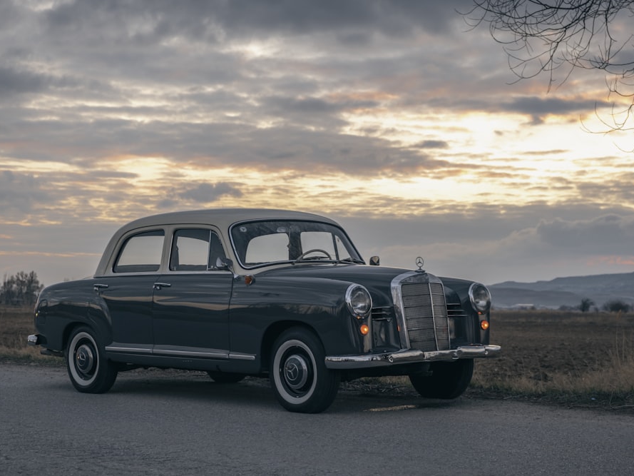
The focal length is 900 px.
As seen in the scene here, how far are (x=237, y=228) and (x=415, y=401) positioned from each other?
2.71 meters

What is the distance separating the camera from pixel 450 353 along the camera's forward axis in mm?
8878

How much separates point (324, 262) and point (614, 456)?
4.49 meters

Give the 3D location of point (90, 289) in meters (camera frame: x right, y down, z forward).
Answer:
(-2.78, 0.63, 11.01)

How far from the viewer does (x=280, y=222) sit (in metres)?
10.3

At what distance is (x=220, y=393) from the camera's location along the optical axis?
10548 mm

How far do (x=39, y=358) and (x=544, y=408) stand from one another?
9416 millimetres

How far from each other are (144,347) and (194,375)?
110 inches

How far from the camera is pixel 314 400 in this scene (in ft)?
27.8

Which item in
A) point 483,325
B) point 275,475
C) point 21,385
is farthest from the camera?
point 21,385

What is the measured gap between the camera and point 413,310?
28.9ft

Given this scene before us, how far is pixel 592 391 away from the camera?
970 cm

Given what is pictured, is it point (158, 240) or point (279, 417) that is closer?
point (279, 417)

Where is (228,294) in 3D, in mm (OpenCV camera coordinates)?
(-927, 591, 9426)

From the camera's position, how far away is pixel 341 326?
8285 mm

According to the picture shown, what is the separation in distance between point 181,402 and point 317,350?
78.8 inches

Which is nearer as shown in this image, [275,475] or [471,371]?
[275,475]

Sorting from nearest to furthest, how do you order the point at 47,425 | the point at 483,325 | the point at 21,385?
the point at 47,425 < the point at 483,325 < the point at 21,385

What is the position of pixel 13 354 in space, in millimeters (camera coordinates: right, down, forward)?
(-5323, 2042, 15748)

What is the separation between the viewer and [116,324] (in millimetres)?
10570

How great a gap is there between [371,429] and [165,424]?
1833 mm

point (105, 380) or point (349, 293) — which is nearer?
point (349, 293)

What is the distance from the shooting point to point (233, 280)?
31.1ft
